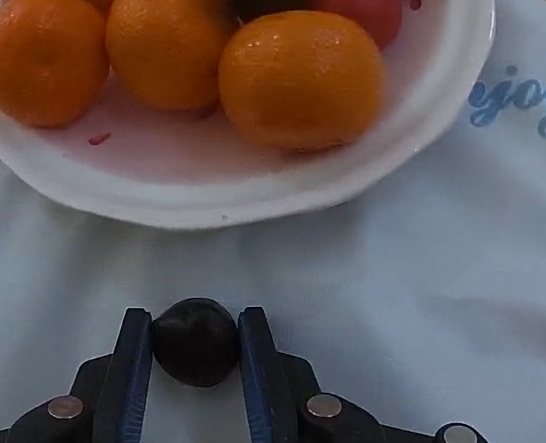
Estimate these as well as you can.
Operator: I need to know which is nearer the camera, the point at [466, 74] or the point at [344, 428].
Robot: the point at [344, 428]
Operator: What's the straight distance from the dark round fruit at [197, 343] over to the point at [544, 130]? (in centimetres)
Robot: 12.4 cm
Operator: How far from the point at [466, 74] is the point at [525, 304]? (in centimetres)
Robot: 6.7 cm
